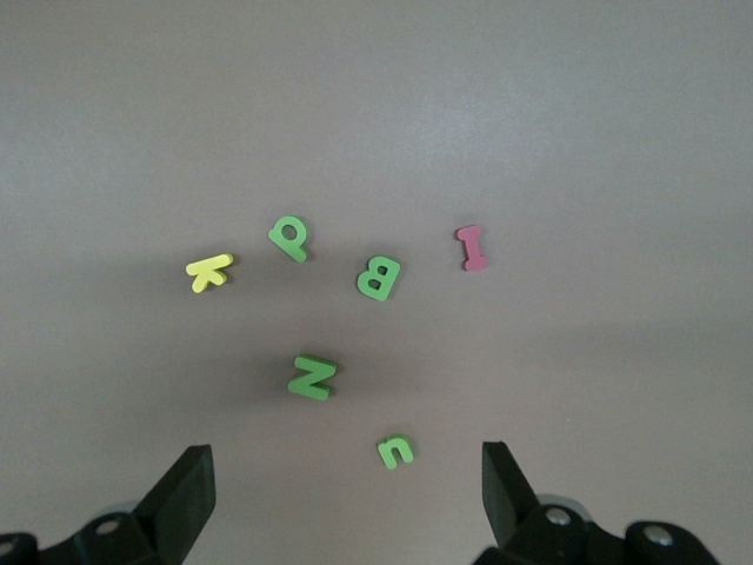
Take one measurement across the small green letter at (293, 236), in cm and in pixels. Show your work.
Actual size: about 2.4 cm
Endpoints: (282, 250), (304, 225)
Apparent size = sqrt((304 - 282)^2 + (250 - 225)^2) = 33 px
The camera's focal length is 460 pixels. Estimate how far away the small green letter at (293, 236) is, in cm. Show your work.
Depth = focal length * actual size / apparent size = 460 * 2.4 / 33 = 33.5 cm
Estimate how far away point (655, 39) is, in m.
0.306
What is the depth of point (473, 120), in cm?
31.7
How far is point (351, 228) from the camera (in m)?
0.332
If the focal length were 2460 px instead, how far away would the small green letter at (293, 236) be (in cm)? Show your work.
Depth = focal length * actual size / apparent size = 2460 * 2.4 / 33 = 178.9 cm
